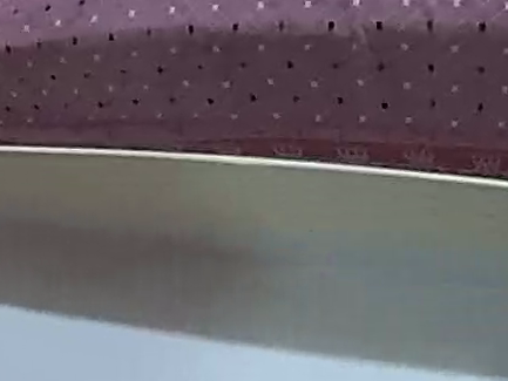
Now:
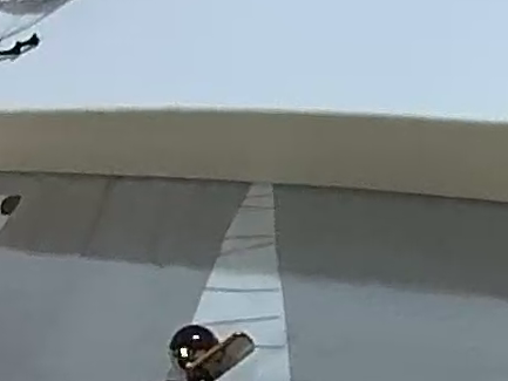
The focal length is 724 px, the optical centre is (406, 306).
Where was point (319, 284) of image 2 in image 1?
out of view
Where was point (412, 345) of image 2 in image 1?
out of view
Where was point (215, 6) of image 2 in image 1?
out of view
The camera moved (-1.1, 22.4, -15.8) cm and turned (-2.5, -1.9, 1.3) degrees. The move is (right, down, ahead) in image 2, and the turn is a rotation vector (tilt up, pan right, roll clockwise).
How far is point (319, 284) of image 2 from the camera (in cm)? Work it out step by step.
Match in image 1: out of view, so can't triangulate
Estimated depth ≈ 19.5 cm
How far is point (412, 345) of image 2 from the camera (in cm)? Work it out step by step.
Match in image 1: out of view, so can't triangulate
Estimated depth ≈ 18.4 cm
